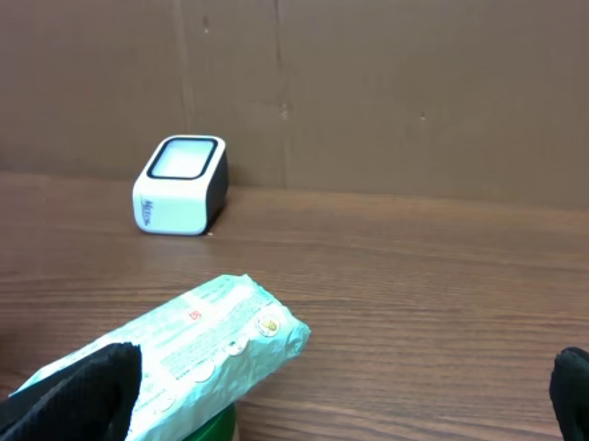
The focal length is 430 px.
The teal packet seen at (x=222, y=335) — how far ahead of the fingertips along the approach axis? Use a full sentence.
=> Projected onto the approach axis, the distance from the fingertips to the teal packet seen at (x=222, y=335) comes to 9.0 centimeters.
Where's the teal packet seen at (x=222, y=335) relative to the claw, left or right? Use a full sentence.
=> In this image, the teal packet seen at (x=222, y=335) sits on the gripper's left.
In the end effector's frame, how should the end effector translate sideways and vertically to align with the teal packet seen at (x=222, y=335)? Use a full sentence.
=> The alignment correction needed for the teal packet seen at (x=222, y=335) in the gripper's own frame is 6.0 centimeters left and 6.9 centimeters down.
